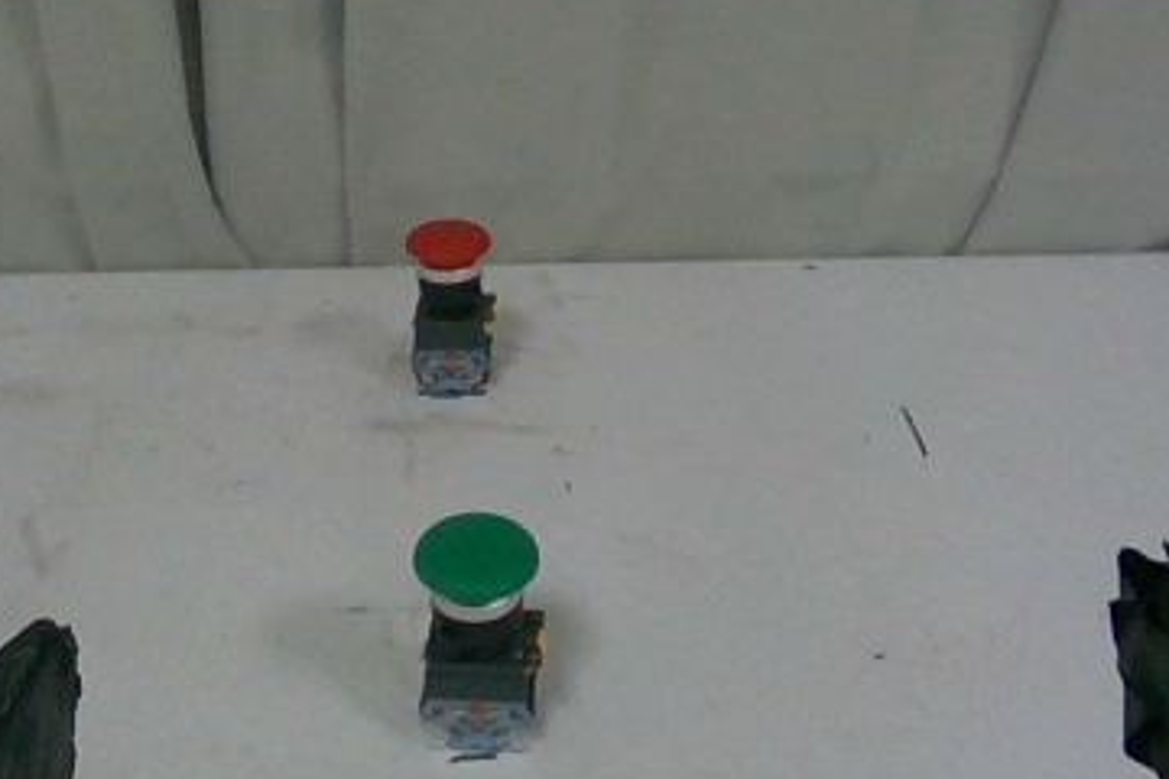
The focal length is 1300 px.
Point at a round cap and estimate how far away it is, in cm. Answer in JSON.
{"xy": [478, 556], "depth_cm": 39.7}
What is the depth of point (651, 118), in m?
0.650
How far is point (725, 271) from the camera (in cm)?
69.6
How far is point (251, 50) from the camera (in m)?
0.623
